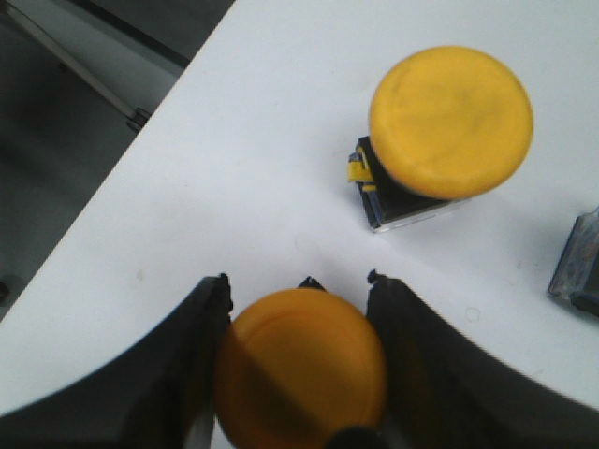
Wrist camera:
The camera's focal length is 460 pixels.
Seen from the camera, the spot at pixel 229,432 lies at a depth of 3.8 in.
The distance separating the spot at pixel 369,333 and the spot at pixel 476,161 is roughly 1.8 in.
Measured from the camera, the farther of the spot at pixel 177,320 and the spot at pixel 115,123 is the spot at pixel 115,123.
For the spot at pixel 312,198 versus the spot at pixel 311,427, the deeper object is the spot at pixel 312,198.
Relative to the camera, the spot at pixel 476,161 sits at a depth of 4.2 in.
In camera coordinates, the spot at pixel 369,333 has a depth of 4.0 in.
